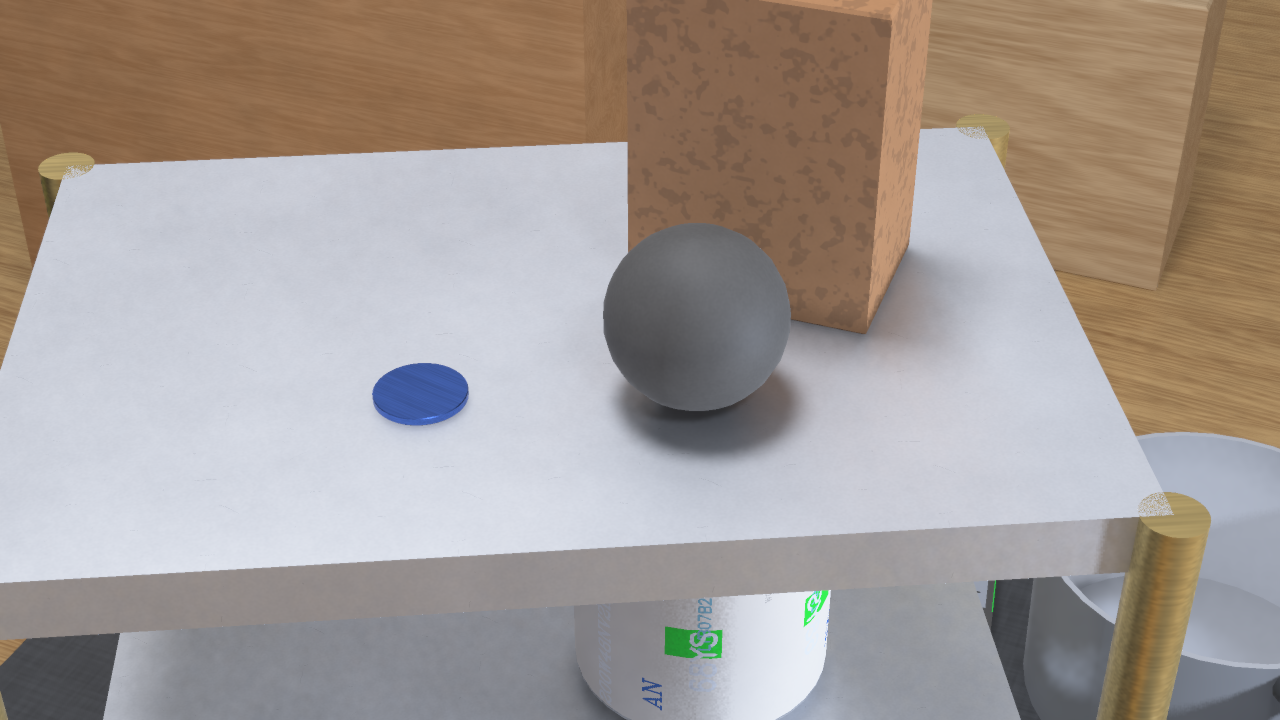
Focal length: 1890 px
the coin at [420, 394] distance from viewpoint ... 44 cm
the point at [1196, 445] or the point at [459, 330] farther away ... the point at [1196, 445]
the ball at [696, 317] distance from viewpoint ... 41 cm
camera range to the point at [1250, 437] ... 219 cm
the point at [783, 367] ↔ the point at [1227, 486] distance ... 59 cm
shallower of the point at [153, 200] and the point at [1227, 486] ... the point at [153, 200]
